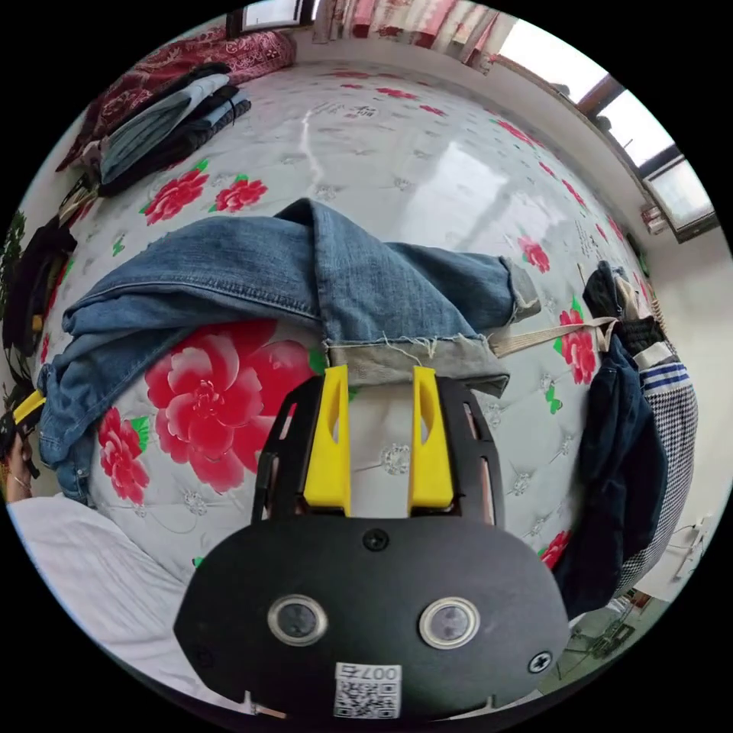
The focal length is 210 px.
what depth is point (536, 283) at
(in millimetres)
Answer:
266
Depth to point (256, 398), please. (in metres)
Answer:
0.193
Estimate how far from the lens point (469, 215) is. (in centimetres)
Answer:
26.1
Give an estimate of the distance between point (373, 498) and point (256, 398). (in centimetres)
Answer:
15.6
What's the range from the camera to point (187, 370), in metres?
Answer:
0.185
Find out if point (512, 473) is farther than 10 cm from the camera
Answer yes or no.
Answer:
yes
